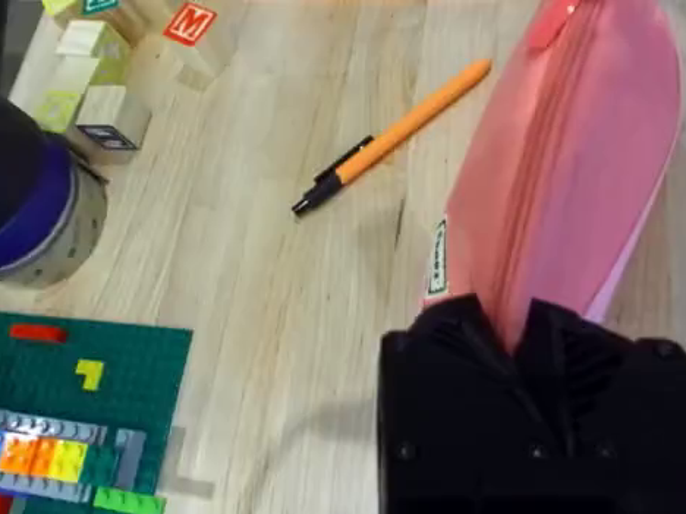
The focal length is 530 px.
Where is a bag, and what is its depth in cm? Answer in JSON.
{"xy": [557, 183], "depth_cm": 18.4}
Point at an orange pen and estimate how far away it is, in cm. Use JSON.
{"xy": [373, 148], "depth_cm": 30.6}
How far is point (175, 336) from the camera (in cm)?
30.4
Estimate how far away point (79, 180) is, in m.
0.330
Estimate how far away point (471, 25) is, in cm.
33.1
